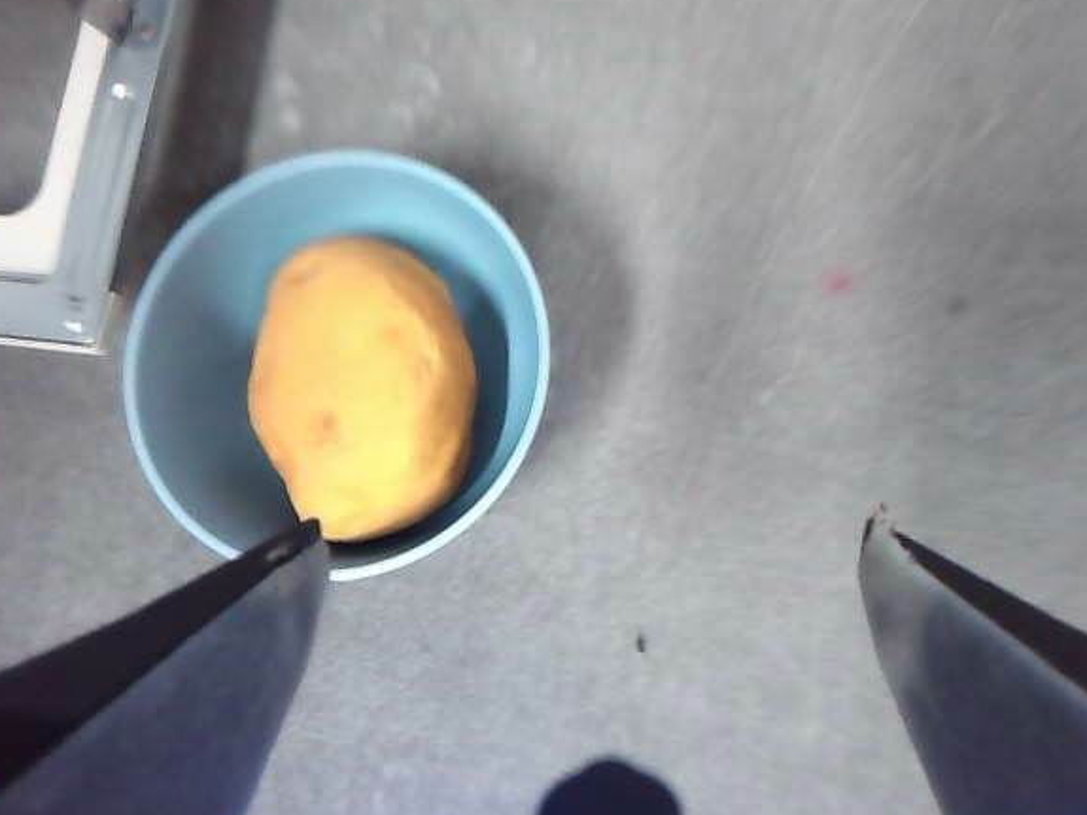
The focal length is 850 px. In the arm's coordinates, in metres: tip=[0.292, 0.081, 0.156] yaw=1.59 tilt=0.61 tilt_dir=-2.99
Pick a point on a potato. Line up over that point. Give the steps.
Potato: pixel (363, 386)
Going straight down, the gripper lands at: (632, 562)
Gap right in the image ≈ -0.071 m
Gap up in the image ≈ 0.045 m
Image right, in the arm's axes = (cos(yaw), sin(yaw)) = (cos(1.59), sin(1.59)) = (-0.019, 1.000)
Image up, in the arm's axes = (-sin(yaw), cos(yaw)) = (-1.000, -0.019)
Move = gap right × image right + gap up × image up = -0.071 × (-0.019, 1.000) + 0.045 × (-1.000, -0.019) = (-0.044, -0.072) m
Target = tip + move = (0.292, 0.081) + (-0.044, -0.072) = (0.248, 0.009) m
Distance to move = √((-0.044)² + (-0.072)²) = 0.084 m
Lined up already (within 0.02 m)? 0.084 ≥ 0.02, so no
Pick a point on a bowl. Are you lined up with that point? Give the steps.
Bowl: pixel (188, 367)
Going straight down, the gripper lands at: (632, 562)
Gap right in the image ≈ -0.134 m
Gap up in the image ≈ 0.057 m
Image right, in the arm's axes = (cos(yaw), sin(yaw)) = (cos(1.59), sin(1.59)) = (-0.019, 1.000)
Image up, in the arm's axes = (-sin(yaw), cos(yaw)) = (-1.000, -0.019)
Move = gap right × image right + gap up × image up = -0.134 × (-0.019, 1.000) + 0.057 × (-1.000, -0.019) = (-0.054, -0.135) m
Target = tip + move = (0.292, 0.081) + (-0.054, -0.135) = (0.238, -0.054) m
Distance to move = √((-0.054)² + (-0.135)²) = 0.145 m
Lined up (within 0.02 m)? 0.145 ≥ 0.02, so no
